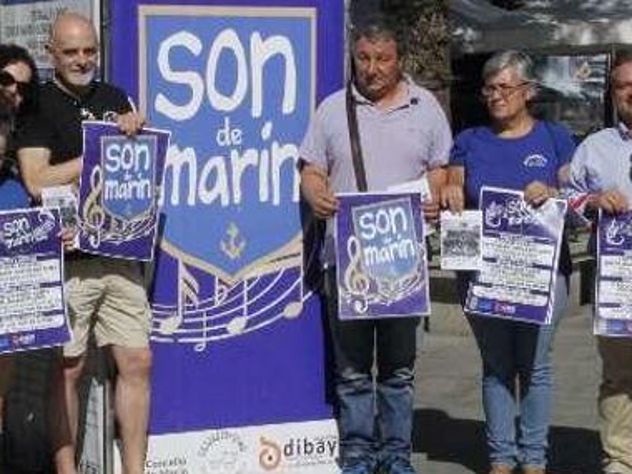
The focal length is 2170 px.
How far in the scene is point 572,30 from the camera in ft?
63.8

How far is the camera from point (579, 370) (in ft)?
40.4

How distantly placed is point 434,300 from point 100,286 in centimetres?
624

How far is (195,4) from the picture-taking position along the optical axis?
839cm

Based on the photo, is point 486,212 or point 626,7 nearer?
point 486,212

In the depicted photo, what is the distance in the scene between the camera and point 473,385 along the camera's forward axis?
1168 cm

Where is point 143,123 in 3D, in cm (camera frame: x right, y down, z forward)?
(-63, -42, 797)

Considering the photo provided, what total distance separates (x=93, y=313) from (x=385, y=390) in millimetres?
1272

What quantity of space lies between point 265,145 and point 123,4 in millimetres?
857

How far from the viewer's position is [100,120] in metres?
7.82

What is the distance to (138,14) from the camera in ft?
27.1

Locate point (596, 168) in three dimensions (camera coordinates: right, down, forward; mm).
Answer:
(1068, -260, 8254)

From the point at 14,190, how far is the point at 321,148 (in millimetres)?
1421

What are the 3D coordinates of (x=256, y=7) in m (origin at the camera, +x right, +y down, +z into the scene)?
(-0.23, -0.91, 8.56)

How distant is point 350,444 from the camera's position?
28.4ft

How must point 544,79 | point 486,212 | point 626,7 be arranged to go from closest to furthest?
point 486,212 < point 626,7 < point 544,79

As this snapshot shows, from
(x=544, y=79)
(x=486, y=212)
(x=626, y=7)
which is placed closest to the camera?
(x=486, y=212)

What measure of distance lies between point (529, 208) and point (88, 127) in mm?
1736

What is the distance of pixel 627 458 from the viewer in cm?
840

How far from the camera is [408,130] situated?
843 centimetres

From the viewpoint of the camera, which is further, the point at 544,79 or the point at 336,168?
the point at 544,79

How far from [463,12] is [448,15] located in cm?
237
